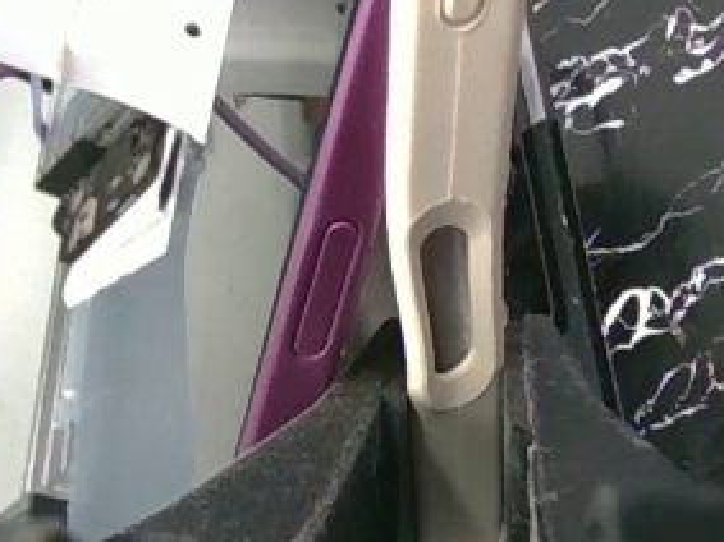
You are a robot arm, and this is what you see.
> For point 472,31 and point 162,351, whose distance to the camera is larger?
point 162,351
> At what distance from the camera does point 689,348 appear? Report lengths in centimeters. Digits only.
43.8
> Please report the distance between the lens and point 686,259. Report lengths in centimeters. Digits only.
45.4
> Find the distance between point 392,177 and the camera. Report lengths in centimeters. Digits only.
11.2
> Estimate how far from the lens point 640,72 is. Report lengths in centimeters. Digits only.
51.8
> How far back from the lens is point 433,19? Report lengths in centimeters. Digits only.
9.1
> Work out how far point 392,177 is from point 689,348. Report lengths in centimeters. Digits only.
35.3
